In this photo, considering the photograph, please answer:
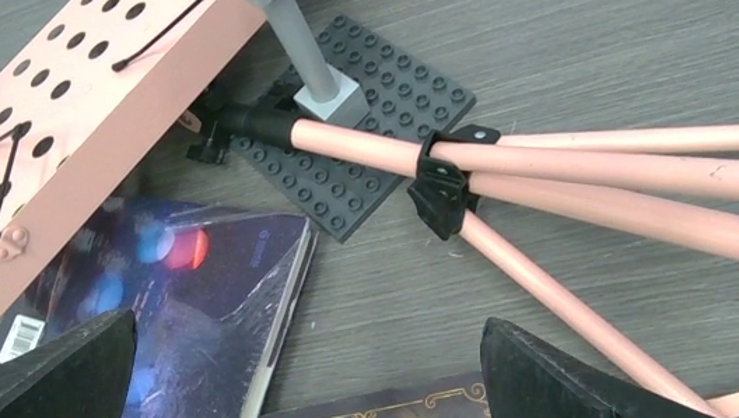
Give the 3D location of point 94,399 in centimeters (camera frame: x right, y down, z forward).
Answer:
(-5.7, 3.9, 11.8)

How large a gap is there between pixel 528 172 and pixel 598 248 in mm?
103

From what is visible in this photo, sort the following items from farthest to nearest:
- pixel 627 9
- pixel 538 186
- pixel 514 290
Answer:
pixel 627 9
pixel 514 290
pixel 538 186

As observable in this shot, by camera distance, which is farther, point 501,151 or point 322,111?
point 322,111

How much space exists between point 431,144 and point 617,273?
127 millimetres

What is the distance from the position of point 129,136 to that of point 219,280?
100 millimetres

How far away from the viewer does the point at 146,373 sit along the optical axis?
34.5 cm

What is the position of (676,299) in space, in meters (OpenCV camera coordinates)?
(0.160, 0.048, 0.327)

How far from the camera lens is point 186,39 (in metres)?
0.36

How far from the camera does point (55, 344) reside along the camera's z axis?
0.11 metres

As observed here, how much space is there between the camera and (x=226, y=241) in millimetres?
369

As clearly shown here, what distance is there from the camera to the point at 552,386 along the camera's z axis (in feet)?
0.35

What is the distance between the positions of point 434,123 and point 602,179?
0.536 feet

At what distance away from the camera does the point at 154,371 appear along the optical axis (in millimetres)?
344

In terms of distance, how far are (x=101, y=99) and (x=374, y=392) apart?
279mm

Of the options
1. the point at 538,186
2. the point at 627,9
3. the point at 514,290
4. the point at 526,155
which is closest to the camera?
the point at 526,155

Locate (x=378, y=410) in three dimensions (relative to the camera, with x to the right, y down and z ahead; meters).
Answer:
(0.005, 0.107, 0.316)

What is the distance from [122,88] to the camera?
1.367 ft

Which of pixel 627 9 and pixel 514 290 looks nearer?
pixel 514 290

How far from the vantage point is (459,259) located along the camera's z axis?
0.36 metres

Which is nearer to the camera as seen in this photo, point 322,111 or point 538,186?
point 538,186

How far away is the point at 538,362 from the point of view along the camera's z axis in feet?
0.37

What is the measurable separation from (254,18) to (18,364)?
32.4cm
